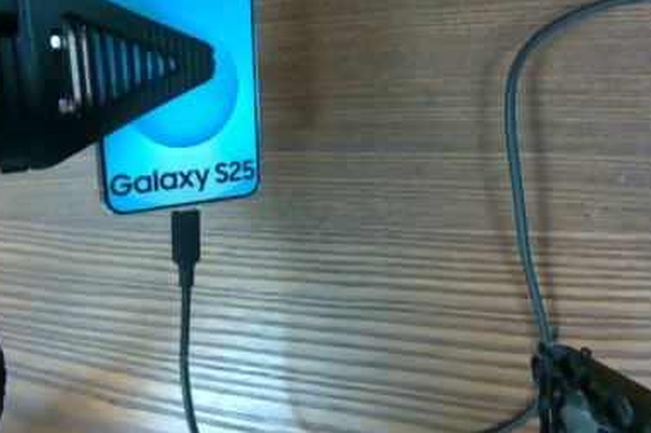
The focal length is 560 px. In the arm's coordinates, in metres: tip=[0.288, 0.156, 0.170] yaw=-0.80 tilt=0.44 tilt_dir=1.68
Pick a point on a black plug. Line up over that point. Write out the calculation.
Black plug: pixel (184, 219)
Spot straight below the gripper: (410, 183)
Gap right in the picture ≈ -0.090 m
Gap up in the picture ≈ -0.013 m
Picture right, in the arm's axes = (cos(yaw), sin(yaw)) = (cos(-0.80), sin(-0.80)) = (0.697, -0.717)
Picture up, in the arm's axes = (-sin(yaw), cos(yaw)) = (0.717, 0.697)
Move = gap right × picture right + gap up × picture up = -0.090 × (0.697, -0.717) + (-0.013) × (0.717, 0.697) = (-0.072, 0.055) m
New position = tip + move = (0.288, 0.156) + (-0.072, 0.055) = (0.216, 0.211) m
Distance to move = √((-0.072)² + 0.055²) = 0.091 m
Lined up before moving (within 0.02 m)? 0.091 ≥ 0.02, so no
